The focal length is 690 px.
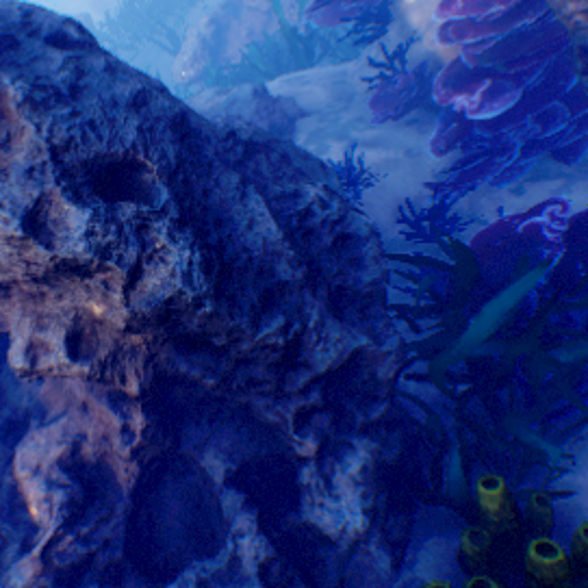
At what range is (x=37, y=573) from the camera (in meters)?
4.24

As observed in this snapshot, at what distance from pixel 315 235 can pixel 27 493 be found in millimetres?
2560

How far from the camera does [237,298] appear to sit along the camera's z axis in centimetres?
396

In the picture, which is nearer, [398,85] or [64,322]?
[64,322]

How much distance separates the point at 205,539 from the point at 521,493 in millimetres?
1907

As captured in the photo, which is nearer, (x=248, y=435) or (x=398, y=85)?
(x=248, y=435)

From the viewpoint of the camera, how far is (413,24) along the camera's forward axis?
774 cm

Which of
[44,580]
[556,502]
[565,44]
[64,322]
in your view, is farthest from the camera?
[565,44]

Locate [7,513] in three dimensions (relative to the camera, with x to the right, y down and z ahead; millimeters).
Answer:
(-1973, 1504, 4586)

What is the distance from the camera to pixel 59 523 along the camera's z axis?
426 centimetres

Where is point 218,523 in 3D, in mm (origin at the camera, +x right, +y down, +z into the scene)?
(-531, 1481, 4640)

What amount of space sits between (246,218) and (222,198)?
0.65ft

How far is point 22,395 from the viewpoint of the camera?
5.11 m

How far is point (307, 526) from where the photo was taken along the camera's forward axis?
447 centimetres

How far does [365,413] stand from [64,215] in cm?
223

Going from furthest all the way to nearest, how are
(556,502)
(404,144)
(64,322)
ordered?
(404,144)
(556,502)
(64,322)

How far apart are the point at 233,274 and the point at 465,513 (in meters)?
1.81

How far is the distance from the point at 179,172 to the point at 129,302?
90 centimetres

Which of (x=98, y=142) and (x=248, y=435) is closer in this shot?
(x=98, y=142)

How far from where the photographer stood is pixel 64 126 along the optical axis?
142 inches

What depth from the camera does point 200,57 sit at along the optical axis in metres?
14.0

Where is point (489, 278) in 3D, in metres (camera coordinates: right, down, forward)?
(1.23, -0.13, 4.99)

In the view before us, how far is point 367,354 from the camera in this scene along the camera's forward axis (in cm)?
441
